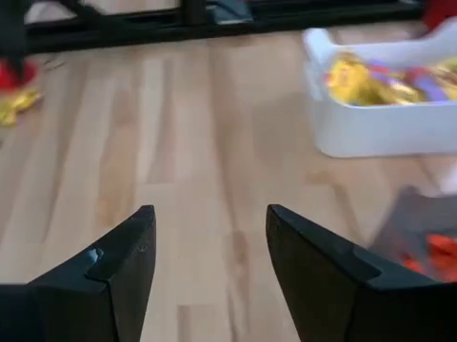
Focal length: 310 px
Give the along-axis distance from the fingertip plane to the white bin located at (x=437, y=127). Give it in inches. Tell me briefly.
The approach-axis offset between the TCP and the white bin located at (x=437, y=127) is 7.7 in.

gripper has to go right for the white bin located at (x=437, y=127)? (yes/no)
yes

